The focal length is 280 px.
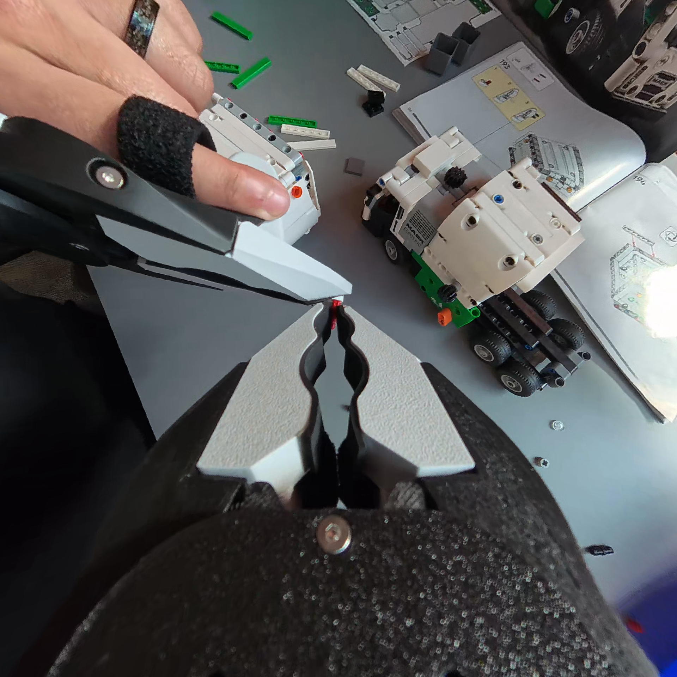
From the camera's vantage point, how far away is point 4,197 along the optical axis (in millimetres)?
80

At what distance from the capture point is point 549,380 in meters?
0.218

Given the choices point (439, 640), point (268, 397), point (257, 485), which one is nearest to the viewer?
point (439, 640)

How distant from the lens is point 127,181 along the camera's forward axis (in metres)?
0.082

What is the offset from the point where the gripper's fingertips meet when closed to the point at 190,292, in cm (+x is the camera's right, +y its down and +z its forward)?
(-12.7, -2.5, 9.4)

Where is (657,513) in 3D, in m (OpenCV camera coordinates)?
(0.259, 0.142, 0.230)

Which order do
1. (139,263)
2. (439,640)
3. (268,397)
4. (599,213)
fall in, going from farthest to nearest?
(599,213) > (139,263) > (268,397) > (439,640)

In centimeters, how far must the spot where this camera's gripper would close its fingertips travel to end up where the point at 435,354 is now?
13.1

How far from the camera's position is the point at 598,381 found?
0.250 m

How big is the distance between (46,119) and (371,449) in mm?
134

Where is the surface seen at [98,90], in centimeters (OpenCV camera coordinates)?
(-7.3, -7.6, 8.7)

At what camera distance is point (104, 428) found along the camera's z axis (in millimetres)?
220

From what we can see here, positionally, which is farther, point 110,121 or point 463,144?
point 463,144

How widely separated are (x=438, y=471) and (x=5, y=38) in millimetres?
162

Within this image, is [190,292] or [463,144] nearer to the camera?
[463,144]

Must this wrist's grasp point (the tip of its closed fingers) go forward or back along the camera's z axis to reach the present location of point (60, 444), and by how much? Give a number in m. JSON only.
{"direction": "forward", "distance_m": 0.043}

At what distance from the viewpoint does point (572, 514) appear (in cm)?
22.7

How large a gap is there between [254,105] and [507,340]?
33.0cm

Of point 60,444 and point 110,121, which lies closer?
point 110,121

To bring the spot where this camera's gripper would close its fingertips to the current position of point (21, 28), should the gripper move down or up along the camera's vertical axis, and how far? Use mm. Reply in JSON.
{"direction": "up", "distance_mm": 72}

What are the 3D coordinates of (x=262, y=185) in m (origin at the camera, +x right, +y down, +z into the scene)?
(-0.030, -0.060, 0.111)

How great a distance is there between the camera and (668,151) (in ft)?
0.916

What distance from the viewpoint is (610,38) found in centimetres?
27.1

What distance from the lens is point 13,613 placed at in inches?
6.05

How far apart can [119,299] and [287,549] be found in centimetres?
27.1

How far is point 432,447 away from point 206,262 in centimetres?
10.2

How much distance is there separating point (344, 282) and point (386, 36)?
35.0cm
